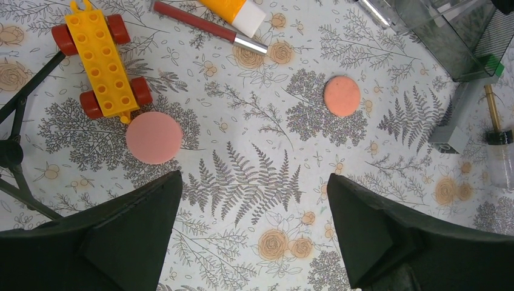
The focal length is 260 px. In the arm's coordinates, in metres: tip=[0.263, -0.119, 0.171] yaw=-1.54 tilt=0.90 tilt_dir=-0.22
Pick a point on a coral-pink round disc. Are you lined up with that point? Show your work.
Coral-pink round disc: pixel (154, 131)
Going straight down, the gripper lands at: (215, 162)
Error right in the image ~ -0.066 m
Error up in the image ~ 0.034 m
Image right, in the arm's axes = (cos(yaw), sin(yaw)) = (cos(-1.54), sin(-1.54)) = (0.031, -1.000)
Image up, in the arm's axes = (-sin(yaw), cos(yaw)) = (1.000, 0.031)
Move = error right * image right + error up * image up = -0.066 * (0.031, -1.000) + 0.034 * (1.000, 0.031) = (0.032, 0.067) m
New position = tip + move = (0.263, -0.119) + (0.032, 0.067) = (0.295, -0.052) m
Length of the move = sqrt(0.032**2 + 0.067**2) = 0.074 m
Lined up (within 0.02 m)? 0.074 >= 0.02, so no
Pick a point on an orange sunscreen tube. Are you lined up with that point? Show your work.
Orange sunscreen tube: pixel (241, 13)
Going straight down, the gripper lands at: (215, 162)
Error right in the image ~ 0.025 m
Error up in the image ~ 0.165 m
Image right, in the arm's axes = (cos(yaw), sin(yaw)) = (cos(-1.54), sin(-1.54)) = (0.031, -1.000)
Image up, in the arm's axes = (-sin(yaw), cos(yaw)) = (1.000, 0.031)
Move = error right * image right + error up * image up = 0.025 * (0.031, -1.000) + 0.165 * (1.000, 0.031) = (0.166, -0.020) m
New position = tip + move = (0.263, -0.119) + (0.166, -0.020) = (0.429, -0.139) m
Length of the move = sqrt(0.166**2 + (-0.020)**2) = 0.167 m
Lined up (within 0.02 m)? 0.167 >= 0.02, so no
